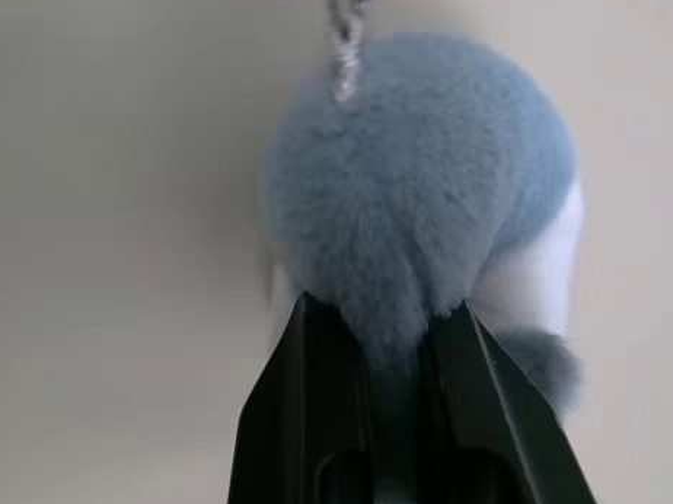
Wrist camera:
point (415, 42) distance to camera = 3.4 inches
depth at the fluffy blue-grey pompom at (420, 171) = 3.0 inches
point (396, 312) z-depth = 2.8 inches
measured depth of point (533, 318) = 3.6 inches
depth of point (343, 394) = 2.5 inches
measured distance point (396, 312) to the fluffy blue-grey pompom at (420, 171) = 0.7 inches
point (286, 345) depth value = 2.7 inches
